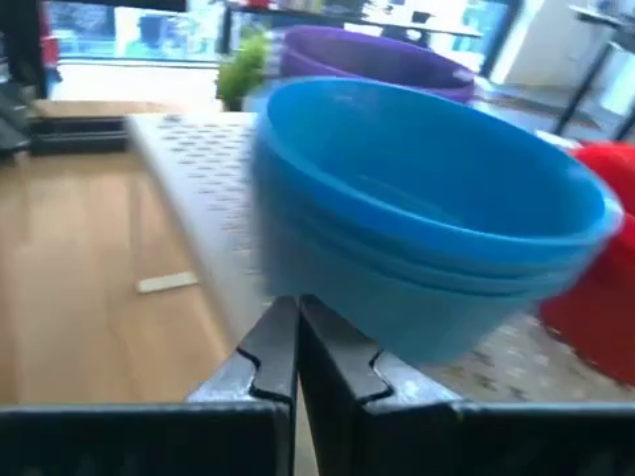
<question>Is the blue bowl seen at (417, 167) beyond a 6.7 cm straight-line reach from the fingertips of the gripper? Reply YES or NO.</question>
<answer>YES</answer>
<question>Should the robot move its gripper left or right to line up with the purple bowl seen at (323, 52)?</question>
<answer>Right</answer>
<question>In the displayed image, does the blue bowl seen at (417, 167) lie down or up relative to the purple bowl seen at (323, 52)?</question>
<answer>Down</answer>
